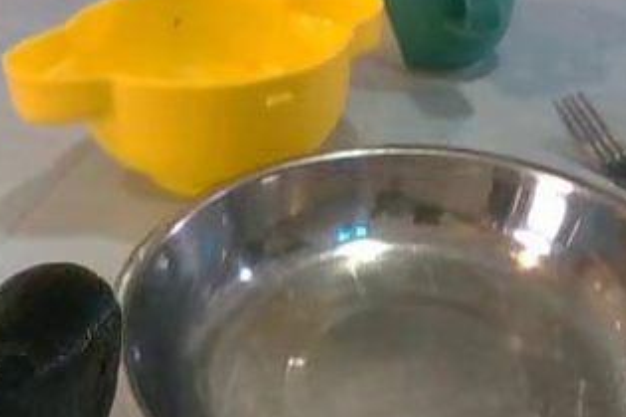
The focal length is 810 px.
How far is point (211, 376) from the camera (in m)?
0.223
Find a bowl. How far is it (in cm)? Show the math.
Pixel: (193, 98)
Endpoints: (8, 88), (346, 88)
Size in pixels = 346 − 8 = 338 px
Physical size ≈ 11.3 cm
Distance from the camera = focal length × physical size / size in pixels = 810 × 11.3 / 338 = 27.1 cm
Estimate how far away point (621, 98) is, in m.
0.379
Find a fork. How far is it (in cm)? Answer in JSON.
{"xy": [623, 165], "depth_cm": 31.8}
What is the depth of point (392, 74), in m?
0.398
